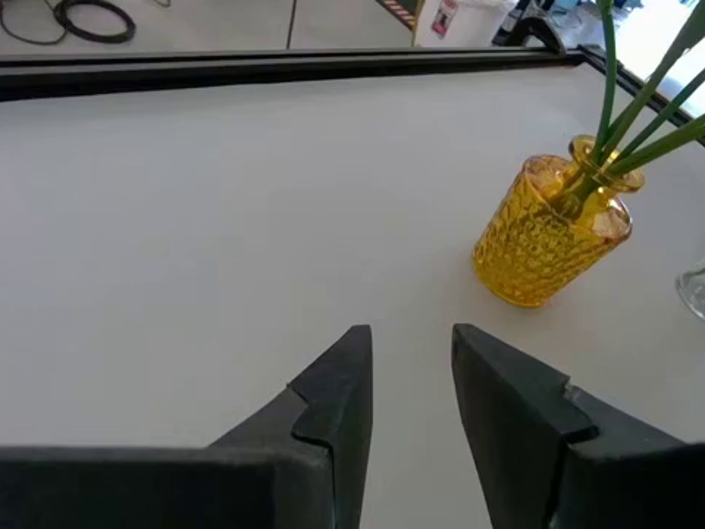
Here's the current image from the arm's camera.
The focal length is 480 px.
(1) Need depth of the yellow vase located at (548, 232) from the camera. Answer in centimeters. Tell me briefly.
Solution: The yellow vase located at (548, 232) lies at roughly 26.2 cm from the camera.
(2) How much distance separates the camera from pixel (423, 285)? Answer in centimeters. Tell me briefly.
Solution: Pixel (423, 285) is at a depth of 29.3 cm.
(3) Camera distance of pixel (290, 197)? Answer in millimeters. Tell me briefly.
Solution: The camera is separated from pixel (290, 197) by 303 mm.
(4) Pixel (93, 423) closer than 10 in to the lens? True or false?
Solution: true
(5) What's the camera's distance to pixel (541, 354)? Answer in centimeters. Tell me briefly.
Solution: From the viewpoint of this photo, pixel (541, 354) is 28.7 cm away.
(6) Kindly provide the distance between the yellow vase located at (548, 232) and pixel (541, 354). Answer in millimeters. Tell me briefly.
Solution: The estimated distance from pixel (541, 354) to the yellow vase located at (548, 232) is 77 mm.
